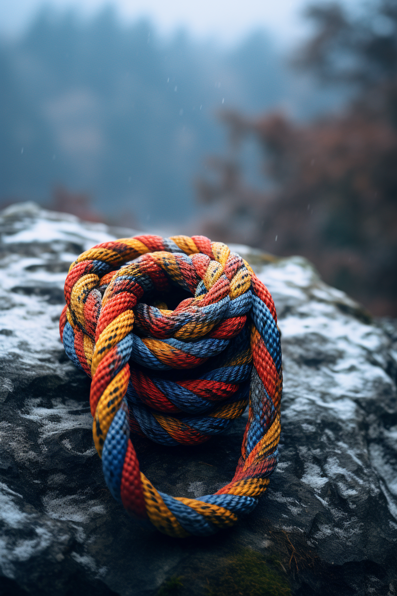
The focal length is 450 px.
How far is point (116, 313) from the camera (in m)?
0.292
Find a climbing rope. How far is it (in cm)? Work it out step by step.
Position in the image: (176, 366)
Edges: (143, 235), (214, 531)
Span in pixels = √((214 - 143)² + (531 - 235)²) = 304 px
Actual span ≈ 21.0 cm
Distance from the camera = focal length × actual span / span in pixels = 450 × 21.0 / 304 = 31.1 cm
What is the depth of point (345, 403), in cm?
41.6
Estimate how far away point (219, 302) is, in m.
0.307
